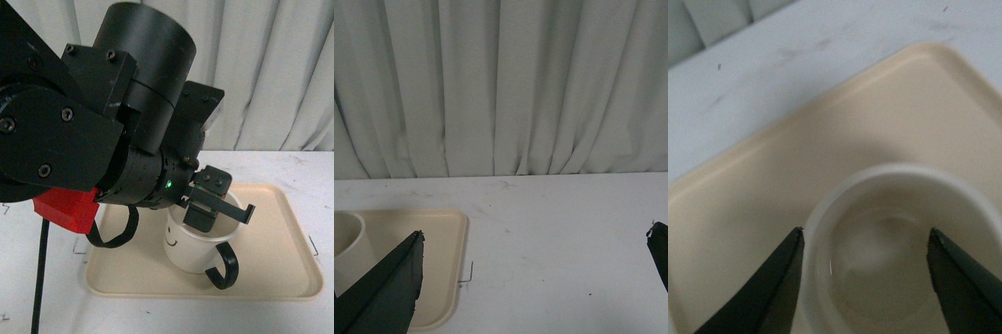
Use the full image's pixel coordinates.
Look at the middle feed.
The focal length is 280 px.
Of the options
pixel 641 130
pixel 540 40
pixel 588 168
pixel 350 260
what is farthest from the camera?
pixel 588 168

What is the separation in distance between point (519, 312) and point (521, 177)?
0.33m

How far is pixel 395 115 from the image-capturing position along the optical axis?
1.722 feet

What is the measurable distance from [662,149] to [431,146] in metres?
0.49

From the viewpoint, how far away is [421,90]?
490 millimetres

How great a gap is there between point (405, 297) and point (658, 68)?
560mm

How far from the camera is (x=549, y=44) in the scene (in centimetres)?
46.6

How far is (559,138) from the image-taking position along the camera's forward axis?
1.857 ft

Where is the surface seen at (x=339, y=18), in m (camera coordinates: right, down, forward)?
(-0.254, -0.233, 0.435)

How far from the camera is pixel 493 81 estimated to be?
1.635ft

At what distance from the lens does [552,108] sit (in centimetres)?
53.6

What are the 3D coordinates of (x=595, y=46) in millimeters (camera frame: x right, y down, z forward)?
(155, -199, 455)

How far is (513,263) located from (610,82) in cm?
35.3

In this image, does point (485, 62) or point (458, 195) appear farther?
point (458, 195)

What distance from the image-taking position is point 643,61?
48.7 centimetres

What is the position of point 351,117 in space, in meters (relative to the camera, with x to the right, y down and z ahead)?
(-0.288, -0.094, 0.531)

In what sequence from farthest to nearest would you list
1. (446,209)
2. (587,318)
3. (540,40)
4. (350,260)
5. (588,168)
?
(588,168)
(446,209)
(540,40)
(587,318)
(350,260)

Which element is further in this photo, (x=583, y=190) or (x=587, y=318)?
(x=583, y=190)

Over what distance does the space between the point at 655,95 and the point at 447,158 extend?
428mm

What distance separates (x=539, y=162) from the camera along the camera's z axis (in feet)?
2.01

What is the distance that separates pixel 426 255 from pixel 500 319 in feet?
0.50

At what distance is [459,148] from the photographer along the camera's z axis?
570mm

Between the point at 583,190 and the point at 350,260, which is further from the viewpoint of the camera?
the point at 583,190
